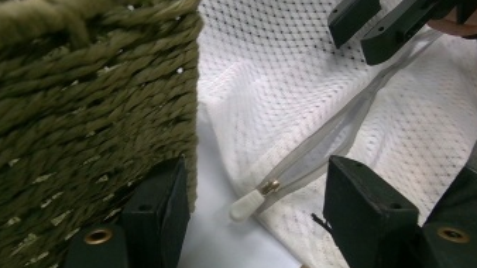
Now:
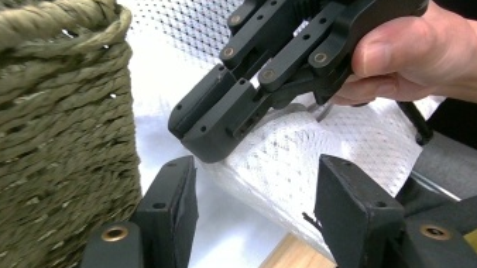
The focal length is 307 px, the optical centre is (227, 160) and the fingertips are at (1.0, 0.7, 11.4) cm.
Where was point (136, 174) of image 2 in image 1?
[194, 154]
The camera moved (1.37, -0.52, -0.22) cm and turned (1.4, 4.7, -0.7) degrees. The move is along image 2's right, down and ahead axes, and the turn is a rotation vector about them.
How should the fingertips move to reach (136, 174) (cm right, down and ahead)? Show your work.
Same point in image 1: (194, 154)
Lens distortion: small
Corrected for the turn = (194, 154) rotated by (-1.4, -4.7, 0.7) degrees = (168, 161)
Disparity in x = 168 − 136 = 32 px
Pixels from centre = 168 − 227 = -59 px
Depth = (focal length × move right − pixels from centre × move ahead) ÷ disparity = (307 × 1.37 − (-59) × (-0.22)) ÷ 32 = (420.59 − 12.98) ÷ 32 = 407.61 ÷ 32 = 12.7 cm
Right of the camera = (x − centre x) × depth ÷ focal length = (136 − 227) × 12.7 ÷ 307 = -3.8 cm
Down from the camera = (y − centre y) × depth ÷ focal length = (174 − 160) × 12.7 ÷ 307 = 0.6 cm
Offset = (right, down, depth) − fingertips = (-3.8, 0.6, 12.7) − (1.0, 0.7, 11.4) = (-4.8, -0.1, 1.3) cm
Between the fingers? maybe
